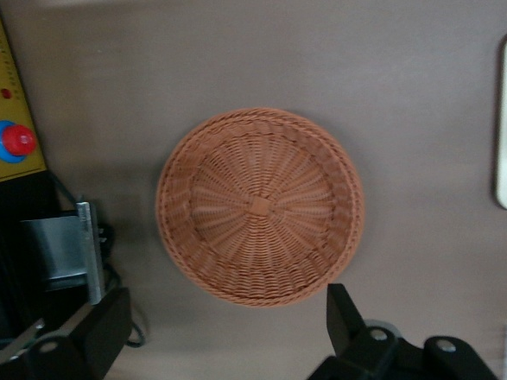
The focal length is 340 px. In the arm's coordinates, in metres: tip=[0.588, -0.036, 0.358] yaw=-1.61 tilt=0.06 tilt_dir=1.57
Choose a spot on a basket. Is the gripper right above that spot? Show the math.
Basket: at (260, 203)
Spot straight below the gripper: (280, 173)
Gap right in the image ~ -0.032 m
Gap up in the image ~ -0.047 m
Image right, in the arm's axes = (cos(yaw), sin(yaw)) = (cos(-1.61), sin(-1.61)) = (-0.039, -0.999)
Image up, in the arm's axes = (-sin(yaw), cos(yaw)) = (0.999, -0.039)
Move = gap right * image right + gap up * image up = -0.032 * (-0.039, -0.999) + (-0.047) * (0.999, -0.039) = (-0.046, 0.034) m
New position = tip + move = (0.588, -0.036) + (-0.046, 0.034) = (0.542, -0.002) m
Length of the move = sqrt((-0.046)**2 + 0.034**2) = 0.057 m
Lined up (within 0.02 m)? 0.057 >= 0.02, so no
